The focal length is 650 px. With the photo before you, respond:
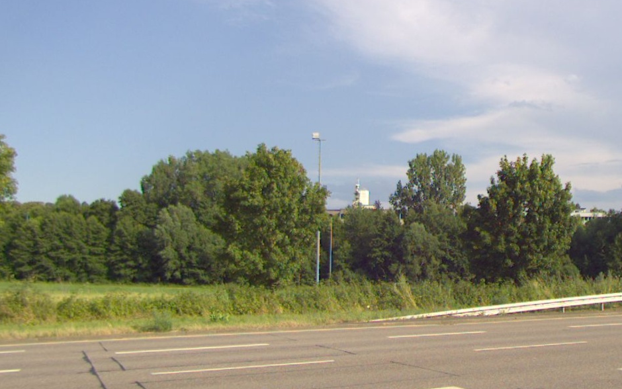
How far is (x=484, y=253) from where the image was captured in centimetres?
3833

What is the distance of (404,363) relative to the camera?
31.5 ft

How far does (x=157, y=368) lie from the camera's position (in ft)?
32.7

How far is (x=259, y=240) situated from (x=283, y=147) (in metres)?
4.97

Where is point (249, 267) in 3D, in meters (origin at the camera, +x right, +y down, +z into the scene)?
(-2.93, 3.51, 33.01)

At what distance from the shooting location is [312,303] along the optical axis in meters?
23.7

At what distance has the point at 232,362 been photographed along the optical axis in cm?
1024

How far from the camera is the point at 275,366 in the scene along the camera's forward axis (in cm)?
973

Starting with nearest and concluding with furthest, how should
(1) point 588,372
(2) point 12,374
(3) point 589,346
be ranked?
(1) point 588,372 < (2) point 12,374 < (3) point 589,346

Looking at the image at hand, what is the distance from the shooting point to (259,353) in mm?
11702

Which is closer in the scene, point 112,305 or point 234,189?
point 112,305

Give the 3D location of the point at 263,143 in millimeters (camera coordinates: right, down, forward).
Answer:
(-2373, -2527, 35784)

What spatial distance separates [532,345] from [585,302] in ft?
45.7

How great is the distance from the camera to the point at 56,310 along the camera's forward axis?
2097 centimetres

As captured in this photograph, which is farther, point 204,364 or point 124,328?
point 124,328

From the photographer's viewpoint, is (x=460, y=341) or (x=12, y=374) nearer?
(x=12, y=374)

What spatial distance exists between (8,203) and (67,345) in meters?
18.4

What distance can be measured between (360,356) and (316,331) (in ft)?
17.5

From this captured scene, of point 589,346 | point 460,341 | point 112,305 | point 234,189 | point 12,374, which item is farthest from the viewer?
point 234,189

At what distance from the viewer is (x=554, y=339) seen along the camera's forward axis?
491 inches

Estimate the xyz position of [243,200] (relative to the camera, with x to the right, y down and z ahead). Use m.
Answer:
(-3.20, 0.33, 33.13)

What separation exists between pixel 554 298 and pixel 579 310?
1.07 meters

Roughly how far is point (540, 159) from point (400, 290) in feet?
64.8
